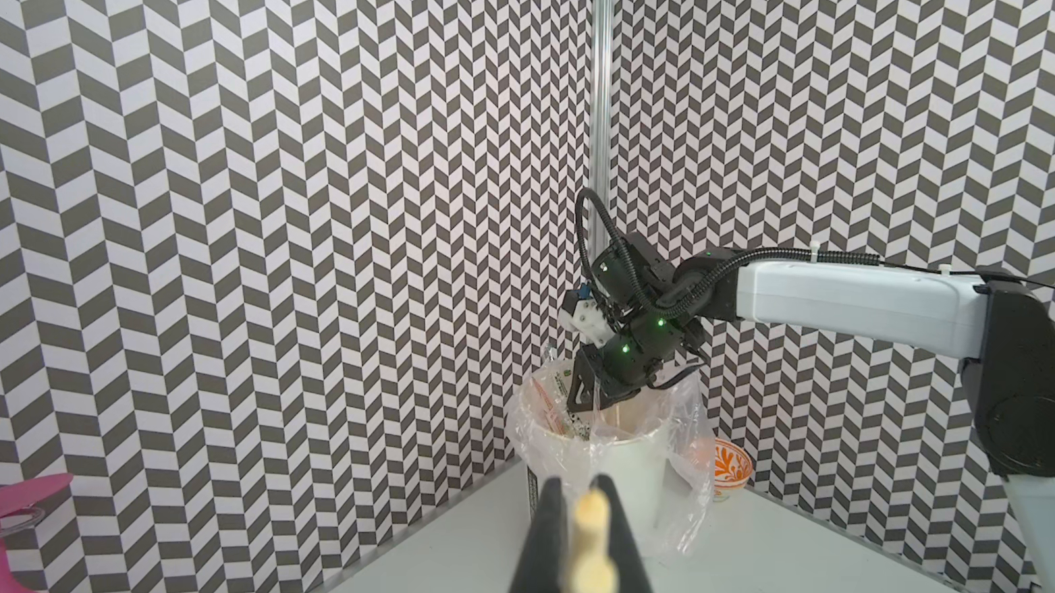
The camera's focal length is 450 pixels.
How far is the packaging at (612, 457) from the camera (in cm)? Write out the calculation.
Actual size ≈ 21.4 cm
Opposite edges: (514, 445), (712, 471)
Apparent size = √((712 − 514)² + (471 − 445)²) = 200 px
Distance = focal length × actual size ÷ apparent size = 450 × 21.4 ÷ 200 = 48.1 cm
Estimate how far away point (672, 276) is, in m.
0.457
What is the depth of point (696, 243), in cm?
79.3
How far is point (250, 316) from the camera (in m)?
0.507
